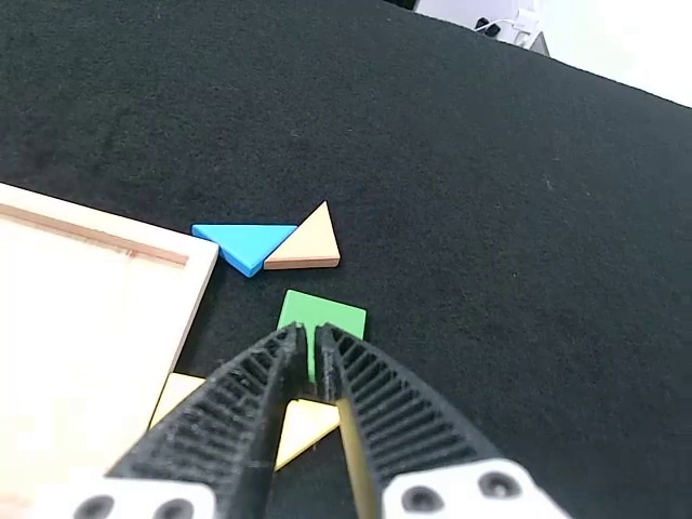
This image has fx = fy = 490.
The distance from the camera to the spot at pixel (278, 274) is 21.3 centimetres.
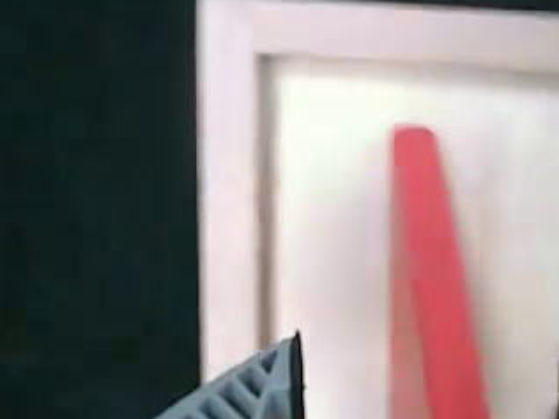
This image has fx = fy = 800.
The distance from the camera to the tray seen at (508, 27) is 15.1 centimetres.
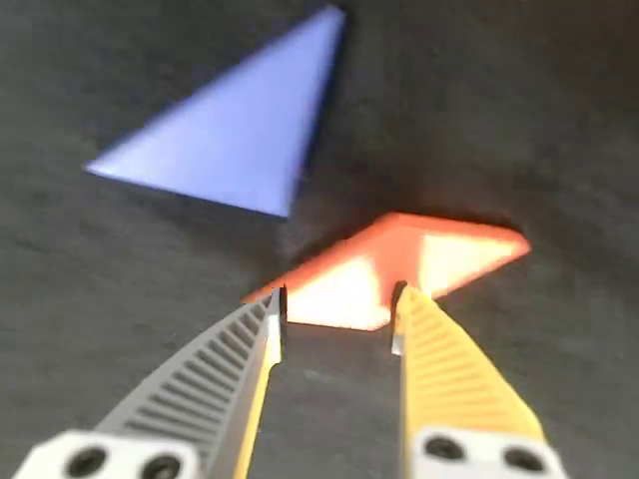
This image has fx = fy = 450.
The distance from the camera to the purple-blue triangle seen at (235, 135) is 10.9 centimetres.
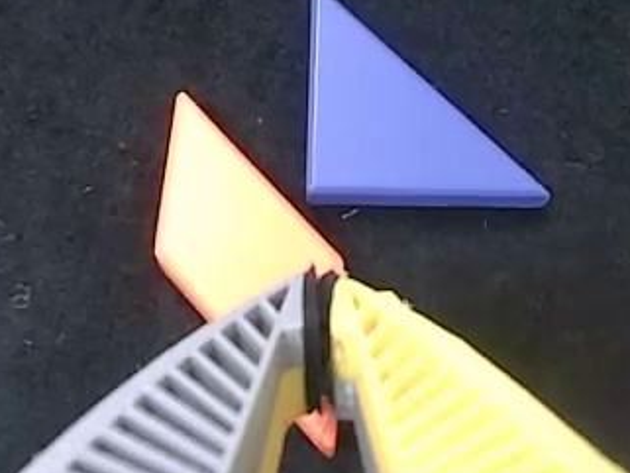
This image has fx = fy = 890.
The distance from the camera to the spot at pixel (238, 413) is 10.7 centimetres.
